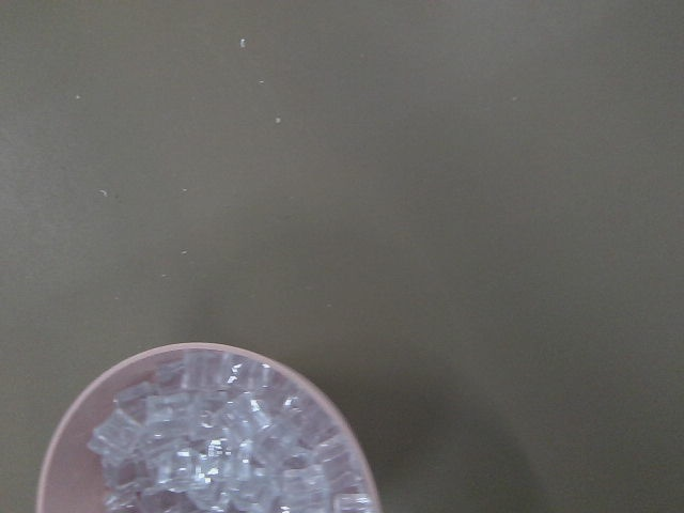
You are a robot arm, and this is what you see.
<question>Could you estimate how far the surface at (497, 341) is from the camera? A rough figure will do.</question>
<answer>35cm</answer>
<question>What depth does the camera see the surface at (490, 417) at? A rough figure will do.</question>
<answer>35cm</answer>
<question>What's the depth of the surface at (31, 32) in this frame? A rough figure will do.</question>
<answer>42cm</answer>
